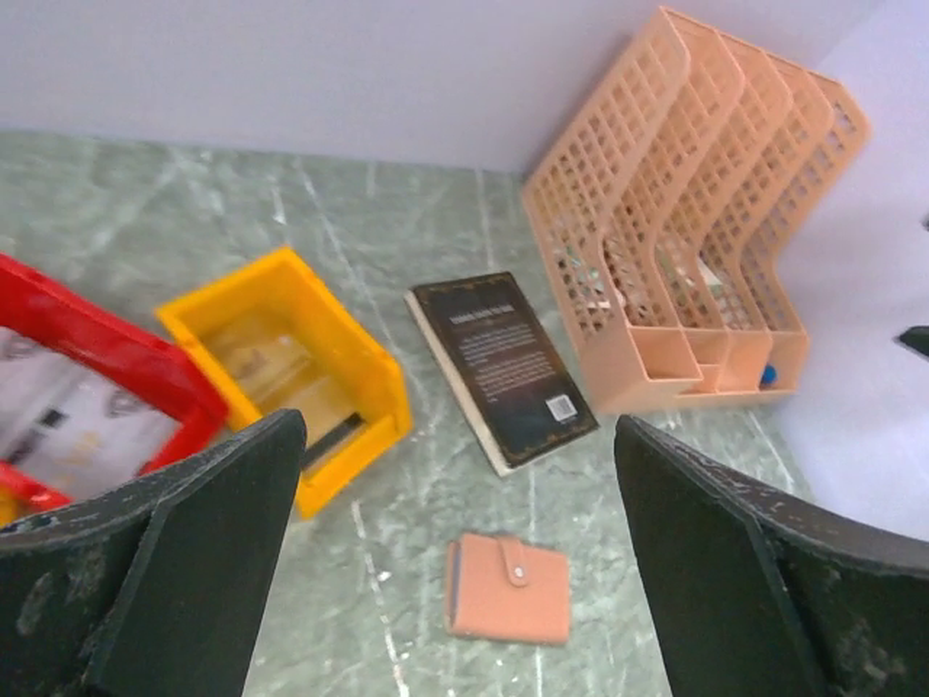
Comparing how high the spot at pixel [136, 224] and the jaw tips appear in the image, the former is higher.
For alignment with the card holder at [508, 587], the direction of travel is right.
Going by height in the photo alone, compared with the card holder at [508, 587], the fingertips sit higher.
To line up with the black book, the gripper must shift right.
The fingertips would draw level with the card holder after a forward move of 7.4 centimetres.
